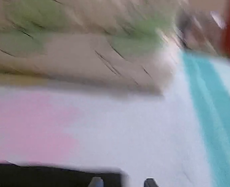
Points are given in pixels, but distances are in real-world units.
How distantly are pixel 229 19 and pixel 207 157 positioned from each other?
80.5 cm

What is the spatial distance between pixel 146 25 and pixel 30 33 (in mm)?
266

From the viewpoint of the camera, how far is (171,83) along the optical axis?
605 millimetres

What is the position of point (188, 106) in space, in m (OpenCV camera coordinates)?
(0.150, 0.024, 0.486)

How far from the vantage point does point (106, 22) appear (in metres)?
0.526

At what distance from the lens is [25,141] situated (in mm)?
326

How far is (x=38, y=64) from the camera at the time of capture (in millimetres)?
545

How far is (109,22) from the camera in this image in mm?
525

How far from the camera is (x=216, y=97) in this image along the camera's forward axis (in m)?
0.555

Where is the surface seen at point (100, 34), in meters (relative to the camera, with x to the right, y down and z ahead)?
(-0.033, -0.133, 0.543)

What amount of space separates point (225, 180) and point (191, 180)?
1.91 inches

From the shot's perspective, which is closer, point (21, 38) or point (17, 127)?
point (17, 127)

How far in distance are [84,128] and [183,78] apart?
381mm

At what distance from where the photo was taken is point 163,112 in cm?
44.9

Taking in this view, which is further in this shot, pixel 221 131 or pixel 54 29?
pixel 54 29

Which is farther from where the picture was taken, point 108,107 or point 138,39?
point 138,39

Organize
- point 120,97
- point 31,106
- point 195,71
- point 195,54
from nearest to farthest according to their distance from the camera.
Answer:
point 31,106
point 120,97
point 195,71
point 195,54

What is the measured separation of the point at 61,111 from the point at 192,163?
0.232 meters

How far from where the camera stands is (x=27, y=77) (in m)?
0.561

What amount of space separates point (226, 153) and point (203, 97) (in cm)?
22.2

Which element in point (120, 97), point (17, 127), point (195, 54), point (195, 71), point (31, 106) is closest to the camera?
point (17, 127)

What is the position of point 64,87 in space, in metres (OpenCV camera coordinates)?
(-0.108, -0.014, 0.520)

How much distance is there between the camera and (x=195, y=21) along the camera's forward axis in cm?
131.5
